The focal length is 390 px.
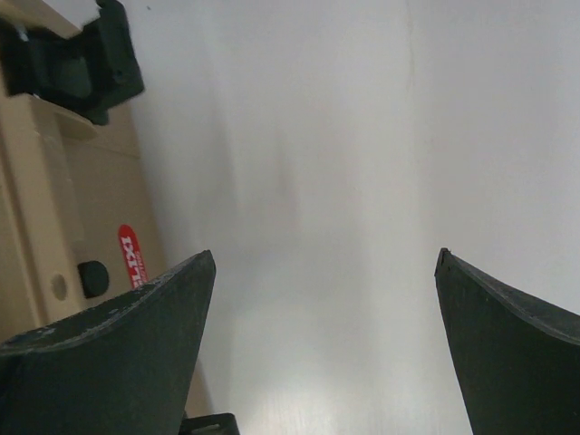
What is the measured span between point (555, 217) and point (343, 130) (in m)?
0.21

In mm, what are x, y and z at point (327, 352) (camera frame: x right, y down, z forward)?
(36, 126, 363)

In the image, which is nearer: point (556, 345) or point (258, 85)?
point (556, 345)

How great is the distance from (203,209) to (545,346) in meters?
0.34

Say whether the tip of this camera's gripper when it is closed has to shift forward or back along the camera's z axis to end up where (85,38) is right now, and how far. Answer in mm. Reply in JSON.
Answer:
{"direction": "forward", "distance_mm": 100}

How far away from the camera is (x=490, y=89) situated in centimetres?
33.8

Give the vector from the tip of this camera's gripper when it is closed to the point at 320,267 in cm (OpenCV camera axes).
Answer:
(1.6, 3.0, 21.4)

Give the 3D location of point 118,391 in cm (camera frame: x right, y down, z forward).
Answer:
(-3.6, 3.6, 8.5)

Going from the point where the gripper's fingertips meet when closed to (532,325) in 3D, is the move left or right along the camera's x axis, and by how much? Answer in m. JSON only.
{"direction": "right", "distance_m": 0.037}

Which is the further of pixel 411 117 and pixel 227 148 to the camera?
pixel 227 148

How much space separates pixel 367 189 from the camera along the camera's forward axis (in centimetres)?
35.6

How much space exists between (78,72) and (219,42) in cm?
15.8

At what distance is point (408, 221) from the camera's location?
1.149 ft

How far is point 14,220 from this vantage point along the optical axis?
21.4 centimetres

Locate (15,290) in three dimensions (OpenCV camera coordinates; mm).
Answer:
(-266, 71, 407)

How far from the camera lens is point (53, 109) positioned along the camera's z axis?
0.23m

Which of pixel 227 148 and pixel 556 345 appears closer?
pixel 556 345

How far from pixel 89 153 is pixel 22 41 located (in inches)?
3.24

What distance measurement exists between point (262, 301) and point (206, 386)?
0.325 feet

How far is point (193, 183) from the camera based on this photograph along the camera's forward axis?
1.251 ft

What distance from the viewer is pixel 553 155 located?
0.33 m

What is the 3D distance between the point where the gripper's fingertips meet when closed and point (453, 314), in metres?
0.05

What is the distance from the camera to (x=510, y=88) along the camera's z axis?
13.22 inches

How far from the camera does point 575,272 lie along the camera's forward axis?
0.33 metres

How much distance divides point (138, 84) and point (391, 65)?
0.22 metres
